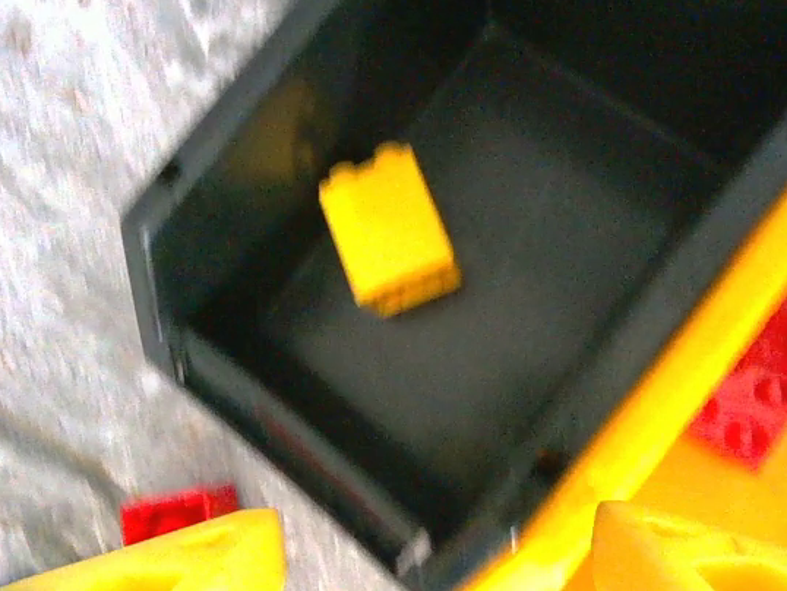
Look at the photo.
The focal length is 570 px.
Input: Putting the yellow lego near (389, 237) and the red lego near (780, 362) in a lunchbox without changing their sideways order in the image, on which side does the yellow lego near (389, 237) end up: right or left?
Output: Left.
Input: Which side of the yellow lego near (389, 237), left or right as the camera sees it, would you poke so that it slides closer to the red lego near (780, 362)?
Output: Left.
